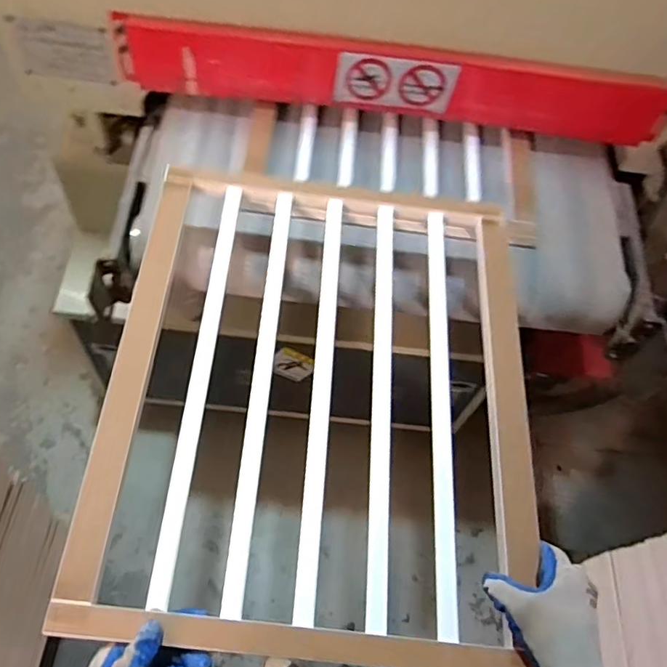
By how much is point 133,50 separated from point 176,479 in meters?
0.754

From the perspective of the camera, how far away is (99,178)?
1.188m

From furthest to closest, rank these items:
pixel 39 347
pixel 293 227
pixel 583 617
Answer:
pixel 39 347 → pixel 293 227 → pixel 583 617

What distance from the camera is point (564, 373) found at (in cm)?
134.3

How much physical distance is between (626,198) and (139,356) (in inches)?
34.49

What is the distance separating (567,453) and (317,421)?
141.7 cm

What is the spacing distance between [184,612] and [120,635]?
0.059 meters

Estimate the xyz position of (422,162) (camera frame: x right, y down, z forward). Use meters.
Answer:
(0.141, -0.266, 0.995)

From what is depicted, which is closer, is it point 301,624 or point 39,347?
point 301,624

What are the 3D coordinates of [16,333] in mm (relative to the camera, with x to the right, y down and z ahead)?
(-1063, 16, 1743)

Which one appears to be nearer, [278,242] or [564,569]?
[564,569]

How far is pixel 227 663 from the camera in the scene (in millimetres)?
1262

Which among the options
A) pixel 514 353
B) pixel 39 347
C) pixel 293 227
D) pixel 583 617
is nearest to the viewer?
pixel 583 617

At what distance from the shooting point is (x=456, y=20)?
3.384 feet

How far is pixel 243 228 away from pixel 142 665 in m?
0.621

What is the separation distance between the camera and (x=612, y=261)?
0.945m

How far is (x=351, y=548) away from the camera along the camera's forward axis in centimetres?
51.9

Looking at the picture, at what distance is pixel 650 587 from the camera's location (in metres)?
0.952

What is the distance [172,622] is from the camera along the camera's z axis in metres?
0.433

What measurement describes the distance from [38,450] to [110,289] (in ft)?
3.246

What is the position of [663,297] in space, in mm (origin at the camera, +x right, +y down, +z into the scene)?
(657, -50, 1182)

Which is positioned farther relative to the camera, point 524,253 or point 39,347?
point 39,347

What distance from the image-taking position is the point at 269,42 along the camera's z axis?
0.953 meters
